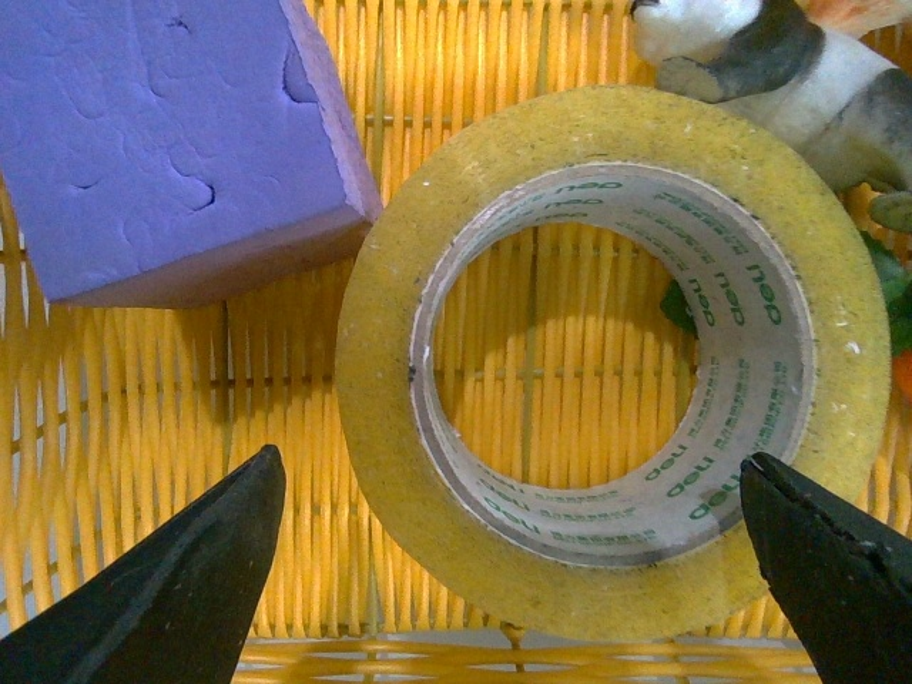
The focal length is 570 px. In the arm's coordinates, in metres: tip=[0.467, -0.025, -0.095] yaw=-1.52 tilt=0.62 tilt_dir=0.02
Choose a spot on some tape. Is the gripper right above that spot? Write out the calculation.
Tape: at (372, 371)
Spot straight below the gripper: (477, 444)
Offset right in the image ≈ -0.025 m
Offset up in the image ≈ 0.018 m
Image right, in the arm's axes = (cos(yaw), sin(yaw)) = (cos(-1.52), sin(-1.52)) = (0.051, -0.999)
Image up, in the arm's axes = (-sin(yaw), cos(yaw)) = (0.999, 0.051)
Move = offset right × image right + offset up × image up = -0.025 × (0.051, -0.999) + 0.018 × (0.999, 0.051) = (0.017, 0.026) m
Target = tip + move = (0.467, -0.025) + (0.017, 0.026) = (0.484, 0.001) m
Length of the move = √(0.017² + 0.026²) = 0.031 m
Lined up (within 0.02 m)? 0.031 ≥ 0.02, so no
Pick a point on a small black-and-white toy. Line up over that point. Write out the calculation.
Small black-and-white toy: at (770, 59)
Spot straight below the gripper: (477, 444)
Offset right in the image ≈ 0.061 m
Offset up in the image ≈ 0.090 m
Image right, in the arm's axes = (cos(yaw), sin(yaw)) = (cos(-1.52), sin(-1.52)) = (0.051, -0.999)
Image up, in the arm's axes = (-sin(yaw), cos(yaw)) = (0.999, 0.051)
Move = offset right × image right + offset up × image up = 0.061 × (0.051, -0.999) + 0.090 × (0.999, 0.051) = (0.093, -0.056) m
Target = tip + move = (0.467, -0.025) + (0.093, -0.056) = (0.560, -0.081) m
Length of the move = √(0.093² + (-0.056)²) = 0.109 m
Already lined up (within 0.02 m)? 0.109 ≥ 0.02, so no
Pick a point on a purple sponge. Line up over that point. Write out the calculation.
Purple sponge: at (158, 130)
Spot straight below the gripper: (477, 444)
Offset right in the image ≈ -0.062 m
Offset up in the image ≈ 0.058 m
Image right, in the arm's axes = (cos(yaw), sin(yaw)) = (cos(-1.52), sin(-1.52)) = (0.051, -0.999)
Image up, in the arm's axes = (-sin(yaw), cos(yaw)) = (0.999, 0.051)
Move = offset right × image right + offset up × image up = -0.062 × (0.051, -0.999) + 0.058 × (0.999, 0.051) = (0.055, 0.065) m
Target = tip + move = (0.467, -0.025) + (0.055, 0.065) = (0.522, 0.040) m
Length of the move = √(0.055² + 0.065²) = 0.085 m
Already lined up (within 0.02 m)? 0.085 ≥ 0.02, so no
